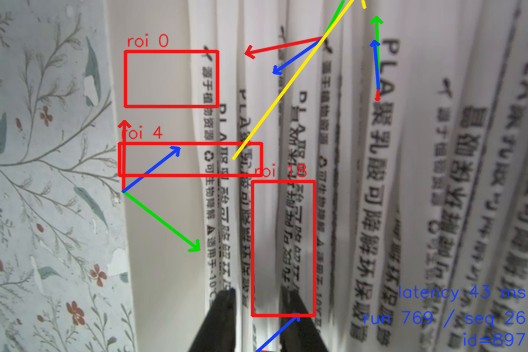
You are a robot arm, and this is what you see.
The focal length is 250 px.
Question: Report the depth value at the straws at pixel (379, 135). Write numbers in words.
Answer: Nine centimetres.

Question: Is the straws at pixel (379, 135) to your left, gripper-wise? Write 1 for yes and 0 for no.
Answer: 0

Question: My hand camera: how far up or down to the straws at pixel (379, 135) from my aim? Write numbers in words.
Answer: Up six centimetres.

